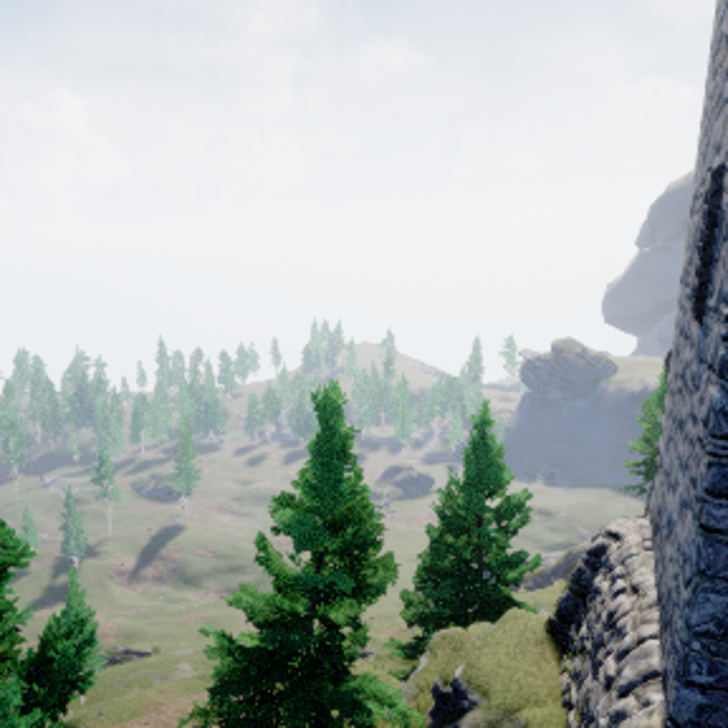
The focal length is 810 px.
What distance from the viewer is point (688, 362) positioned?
549 inches

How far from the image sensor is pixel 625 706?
37.7ft

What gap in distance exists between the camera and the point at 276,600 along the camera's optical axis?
16.4m

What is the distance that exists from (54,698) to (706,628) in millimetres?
7478

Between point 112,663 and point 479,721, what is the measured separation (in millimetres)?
58109

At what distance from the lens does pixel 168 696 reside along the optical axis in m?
52.7

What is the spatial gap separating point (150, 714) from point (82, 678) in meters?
45.8

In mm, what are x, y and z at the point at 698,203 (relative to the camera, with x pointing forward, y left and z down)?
(16097, -5529, -2479)

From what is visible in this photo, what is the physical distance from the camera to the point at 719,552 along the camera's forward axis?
31.7 ft

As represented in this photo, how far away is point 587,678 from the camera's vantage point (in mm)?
15003

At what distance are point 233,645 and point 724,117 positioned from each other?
12107 millimetres

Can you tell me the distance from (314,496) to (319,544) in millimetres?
972

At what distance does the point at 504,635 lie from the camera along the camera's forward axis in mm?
19774

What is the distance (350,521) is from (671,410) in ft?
20.8

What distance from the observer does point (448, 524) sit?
33754 mm

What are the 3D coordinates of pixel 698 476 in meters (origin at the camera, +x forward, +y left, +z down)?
(10.36, -3.86, 1.46)

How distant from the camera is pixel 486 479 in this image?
3267cm

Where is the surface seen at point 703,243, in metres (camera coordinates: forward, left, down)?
(12.37, -4.36, -1.39)
